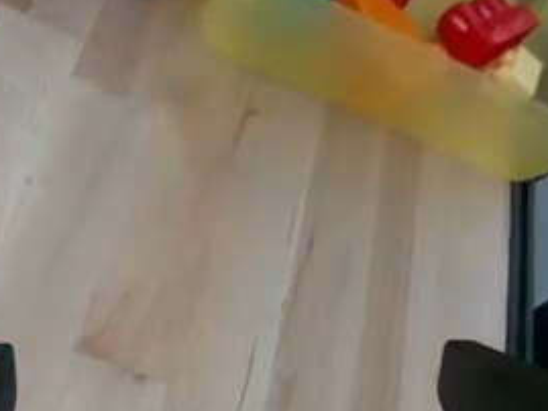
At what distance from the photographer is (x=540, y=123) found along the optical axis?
1.261ft

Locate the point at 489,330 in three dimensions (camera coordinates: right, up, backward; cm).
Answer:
(11.8, -7.0, -38.4)

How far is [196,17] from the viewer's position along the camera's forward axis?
0.36m

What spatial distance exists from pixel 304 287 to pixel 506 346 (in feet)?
0.44

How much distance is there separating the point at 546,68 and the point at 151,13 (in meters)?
0.27

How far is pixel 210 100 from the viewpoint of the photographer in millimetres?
342

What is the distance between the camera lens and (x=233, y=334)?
0.30 metres

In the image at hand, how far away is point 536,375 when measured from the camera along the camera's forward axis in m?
0.10

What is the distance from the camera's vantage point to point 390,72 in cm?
36.1

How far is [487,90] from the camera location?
1.208 feet

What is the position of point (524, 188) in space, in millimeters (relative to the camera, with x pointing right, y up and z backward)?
(156, 10, -449)

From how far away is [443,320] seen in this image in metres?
0.37

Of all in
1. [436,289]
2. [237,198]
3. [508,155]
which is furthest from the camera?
[508,155]

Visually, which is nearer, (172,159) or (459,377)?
(459,377)

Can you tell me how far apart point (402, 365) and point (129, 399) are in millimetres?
148

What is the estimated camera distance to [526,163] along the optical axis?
16.50 inches

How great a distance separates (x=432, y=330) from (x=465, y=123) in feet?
0.39

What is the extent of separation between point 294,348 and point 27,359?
0.410 feet

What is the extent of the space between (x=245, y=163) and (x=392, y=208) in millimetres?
92

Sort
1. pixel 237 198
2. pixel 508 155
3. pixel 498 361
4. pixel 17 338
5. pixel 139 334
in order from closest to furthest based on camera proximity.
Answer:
1. pixel 498 361
2. pixel 17 338
3. pixel 139 334
4. pixel 237 198
5. pixel 508 155

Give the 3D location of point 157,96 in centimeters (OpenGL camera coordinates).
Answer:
(-5.8, 5.4, -32.5)

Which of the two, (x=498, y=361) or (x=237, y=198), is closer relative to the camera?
(x=498, y=361)
